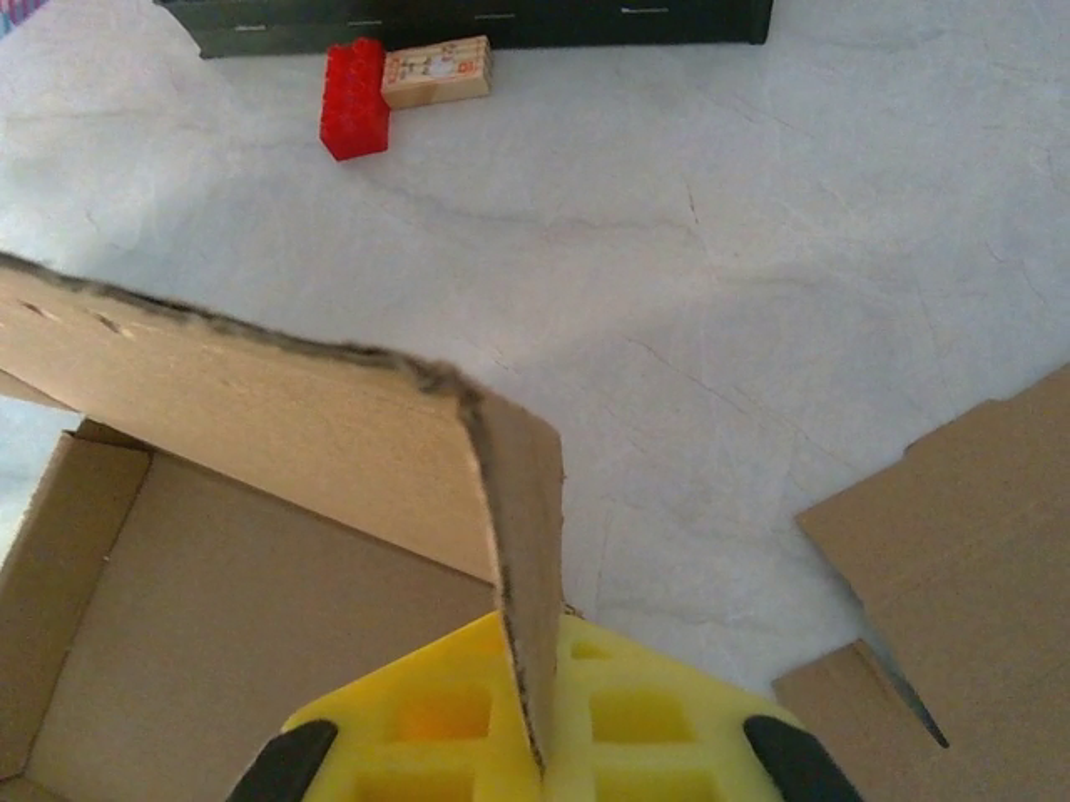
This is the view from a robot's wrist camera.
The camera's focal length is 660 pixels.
Should the camera swing left or right to carry the box near (270, 513) away from the centre of the view?
Right
To move the red block near (355, 121) off the picture by the shortest route, should it be slid right or left?
Left
